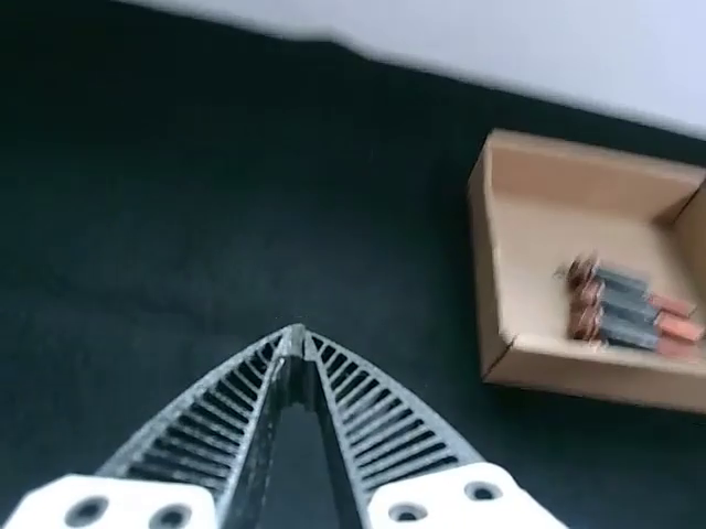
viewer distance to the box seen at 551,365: 24cm
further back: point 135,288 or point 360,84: Point 360,84
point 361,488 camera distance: 8cm
